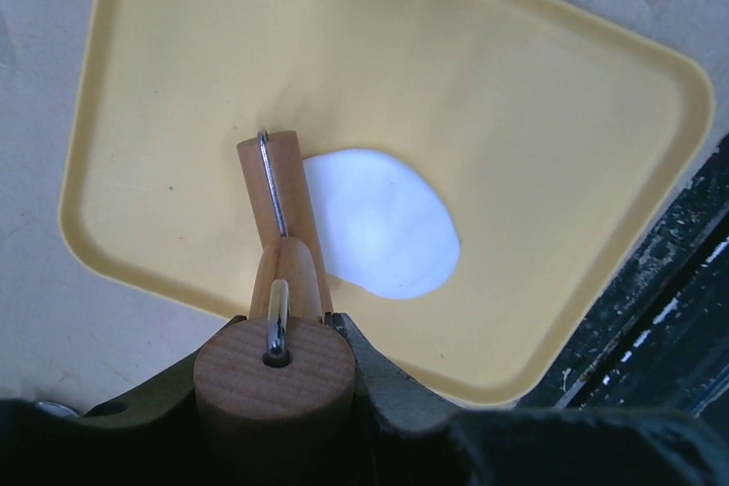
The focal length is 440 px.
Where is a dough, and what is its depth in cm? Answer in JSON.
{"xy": [390, 247], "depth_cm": 25.3}
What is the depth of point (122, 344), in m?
0.29
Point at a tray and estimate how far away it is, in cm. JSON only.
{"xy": [543, 111], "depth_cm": 22.8}
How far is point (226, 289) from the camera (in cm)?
27.3
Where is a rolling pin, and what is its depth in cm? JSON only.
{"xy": [274, 370], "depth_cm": 8.9}
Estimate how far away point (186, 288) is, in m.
0.27
